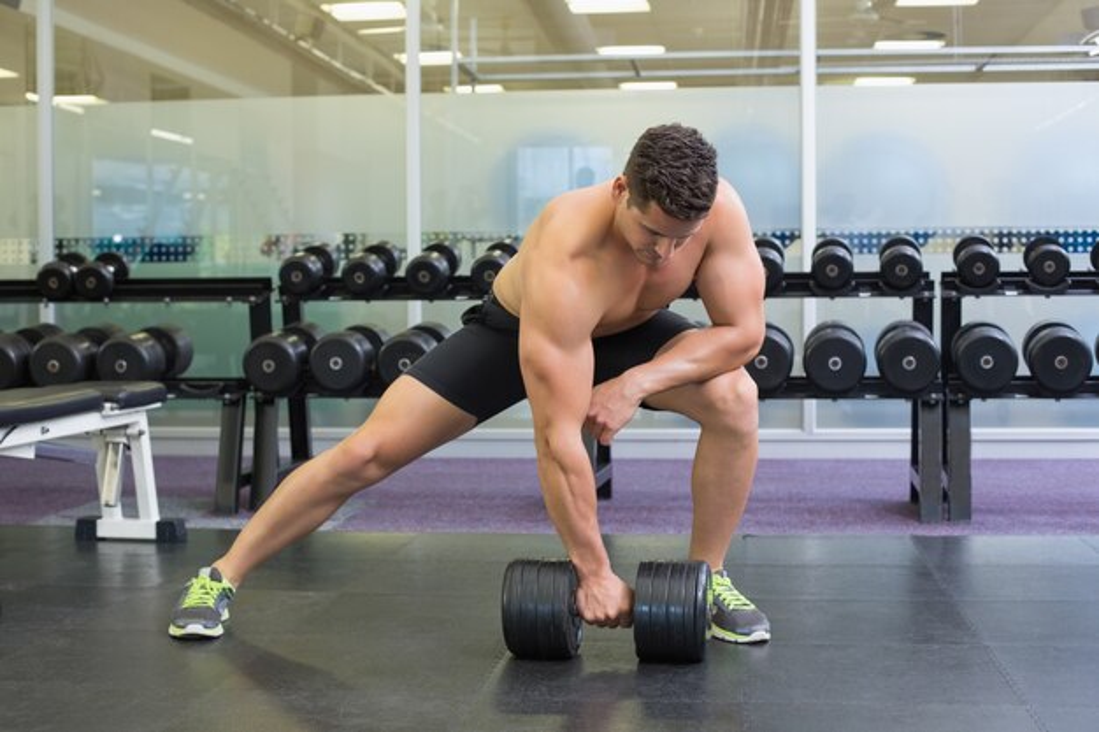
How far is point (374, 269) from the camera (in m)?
4.824
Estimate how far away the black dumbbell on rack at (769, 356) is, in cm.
436.7
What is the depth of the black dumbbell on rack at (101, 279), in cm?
489.1
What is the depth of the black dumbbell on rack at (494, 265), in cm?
480.9
